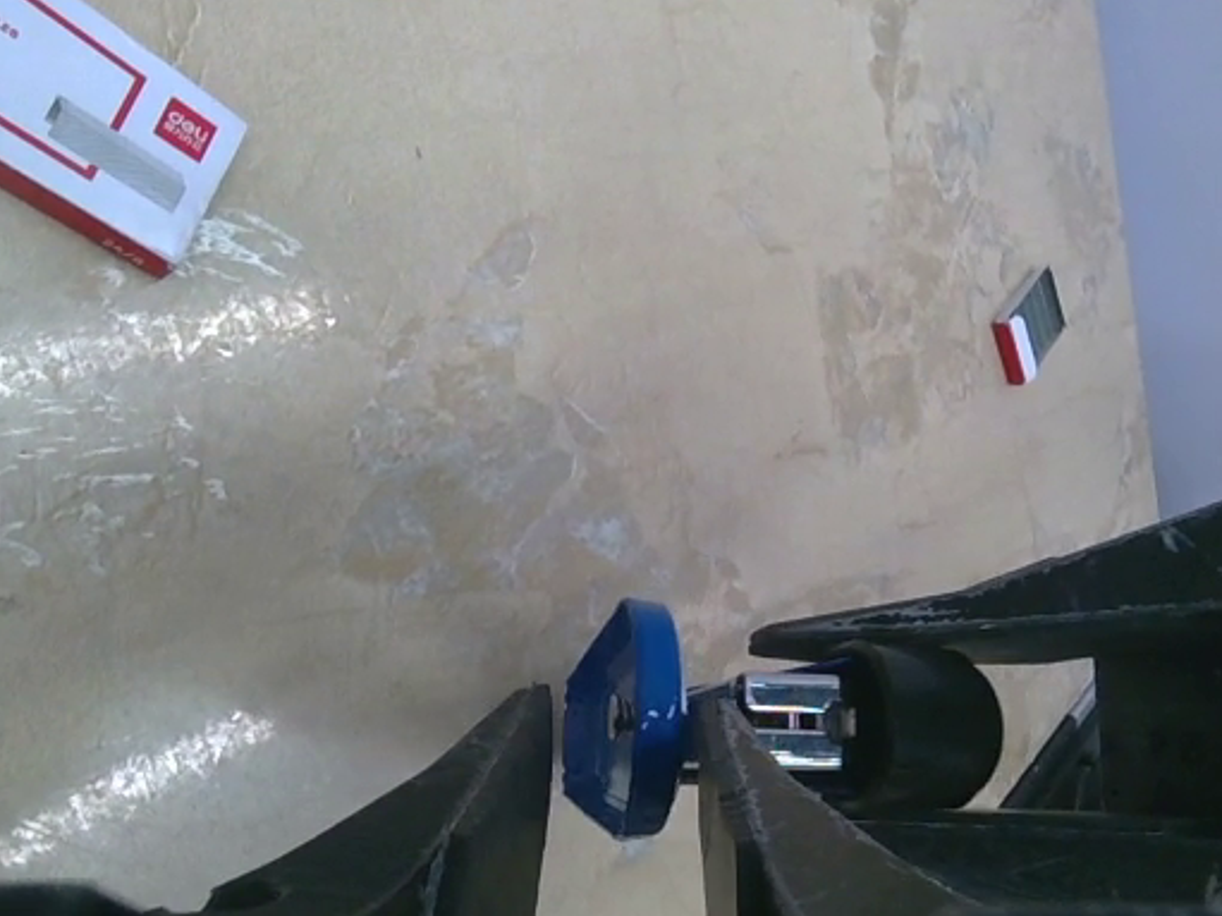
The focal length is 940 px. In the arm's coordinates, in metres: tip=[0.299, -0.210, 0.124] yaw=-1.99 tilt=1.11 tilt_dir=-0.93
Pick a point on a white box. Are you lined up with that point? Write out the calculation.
White box: at (20, 84)
Spot straight below the gripper: (606, 711)
Offset right in the image ≈ -0.067 m
Offset up in the image ≈ 0.117 m
Image right, in the arm's axes = (cos(yaw), sin(yaw)) = (cos(-1.99), sin(-1.99)) = (-0.407, -0.913)
Image up, in the arm's axes = (-sin(yaw), cos(yaw)) = (0.913, -0.407)
Move = offset right · image right + offset up · image up = -0.067 · (-0.407, -0.913) + 0.117 · (0.913, -0.407) = (0.134, 0.014) m
Target = tip + move = (0.299, -0.210) + (0.134, 0.014) = (0.433, -0.196) m
Distance to move = √(0.134² + 0.014²) = 0.135 m
Lined up (within 0.02 m)? 0.135 ≥ 0.02, so no
